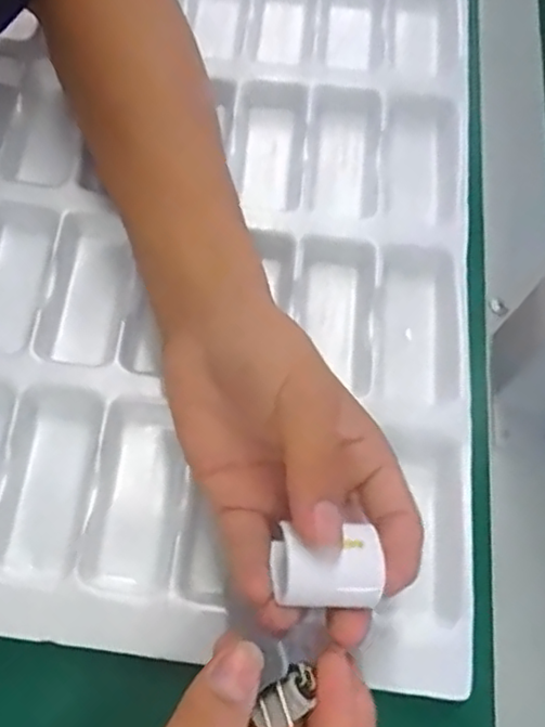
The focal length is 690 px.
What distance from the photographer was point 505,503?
0.363 m

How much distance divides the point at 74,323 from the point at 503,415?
0.750 ft

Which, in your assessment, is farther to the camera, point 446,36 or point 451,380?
point 446,36

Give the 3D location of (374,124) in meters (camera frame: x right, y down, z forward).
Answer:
(0.059, -0.142, 0.428)

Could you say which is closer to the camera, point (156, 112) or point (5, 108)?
point (156, 112)

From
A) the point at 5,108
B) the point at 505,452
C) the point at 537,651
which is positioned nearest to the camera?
the point at 537,651

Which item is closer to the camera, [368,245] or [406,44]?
[368,245]

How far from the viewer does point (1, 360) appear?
13.26 inches

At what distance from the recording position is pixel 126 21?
354 millimetres

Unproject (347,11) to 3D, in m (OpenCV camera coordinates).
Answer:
(0.047, -0.231, 0.473)

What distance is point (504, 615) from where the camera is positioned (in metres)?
0.339

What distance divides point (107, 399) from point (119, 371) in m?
0.016

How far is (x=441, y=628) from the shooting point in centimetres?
31.3

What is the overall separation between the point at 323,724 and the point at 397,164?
12.32 inches

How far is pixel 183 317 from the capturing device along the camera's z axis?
0.313m

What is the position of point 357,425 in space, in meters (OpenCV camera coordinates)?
(0.036, 0.027, 0.302)

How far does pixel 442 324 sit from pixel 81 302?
0.633 feet

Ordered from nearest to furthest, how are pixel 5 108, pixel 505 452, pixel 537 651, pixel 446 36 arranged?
pixel 537 651 < pixel 505 452 < pixel 5 108 < pixel 446 36

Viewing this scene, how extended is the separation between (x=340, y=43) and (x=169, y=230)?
0.699ft

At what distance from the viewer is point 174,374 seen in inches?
12.43

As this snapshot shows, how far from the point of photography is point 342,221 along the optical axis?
405 millimetres

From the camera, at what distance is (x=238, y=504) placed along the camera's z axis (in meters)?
0.295
